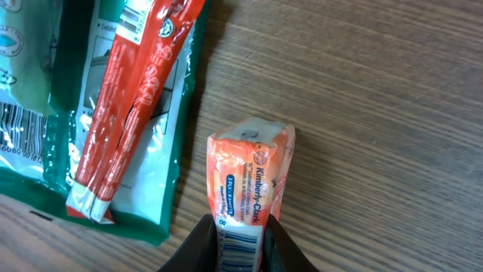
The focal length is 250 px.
Q1. Rotating the picture 90 degrees counterclockwise, which would sit farther right, the small red-orange soft packet @ column 250, row 149 or the green plastic packet @ column 141, row 204?
A1. the green plastic packet

Q2. A caption banner slides in from one edge of the photo. From which edge, top or bottom, must it come to cover the small red-orange soft packet @ column 250, row 149 before the green plastic packet @ column 141, row 204?
A2. top

Q3. Going by the picture, should the green plastic packet @ column 141, row 204 be shifted left or right to make it less off-centre?
A3. right

Q4. If the camera may only move in a straight line, which of the small red-orange soft packet @ column 250, row 149 or the green plastic packet @ column 141, row 204 is the shorter trip to bump?
A4. the small red-orange soft packet

Q5. Imagine showing someone this image flipped left-to-right; which object would they see farther left, the green plastic packet @ column 141, row 204 or the small red-orange soft packet @ column 250, row 149?
A5. the small red-orange soft packet

Q6. If a flash went off at the camera, which object would its light reach last, the small red-orange soft packet @ column 250, row 149 or the green plastic packet @ column 141, row 204?
A6. the green plastic packet

